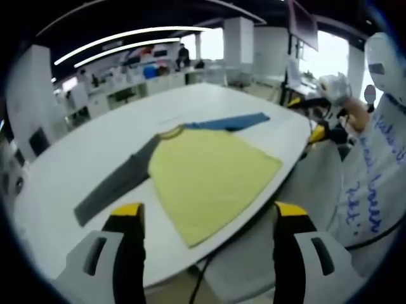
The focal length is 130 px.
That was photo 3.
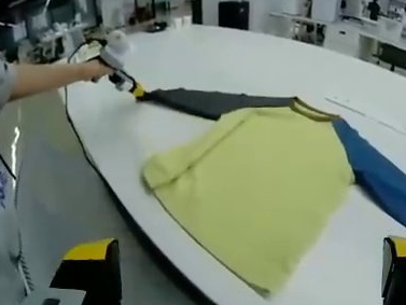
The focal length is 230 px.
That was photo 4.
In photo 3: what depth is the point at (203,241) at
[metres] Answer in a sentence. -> The image puts the point at (203,241) at a depth of 0.236 metres.
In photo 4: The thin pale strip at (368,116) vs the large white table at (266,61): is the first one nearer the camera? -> yes
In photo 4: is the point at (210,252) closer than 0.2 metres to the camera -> no
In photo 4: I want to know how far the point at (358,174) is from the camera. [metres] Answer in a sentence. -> Relative to the camera, the point at (358,174) sits at a depth of 0.331 metres.
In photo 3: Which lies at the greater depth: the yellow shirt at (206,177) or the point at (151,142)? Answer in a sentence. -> Of the yellow shirt at (206,177) and the point at (151,142), the one with the larger depth is the point at (151,142).
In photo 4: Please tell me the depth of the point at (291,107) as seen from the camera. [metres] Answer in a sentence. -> The point at (291,107) has a depth from the camera of 0.538 metres.
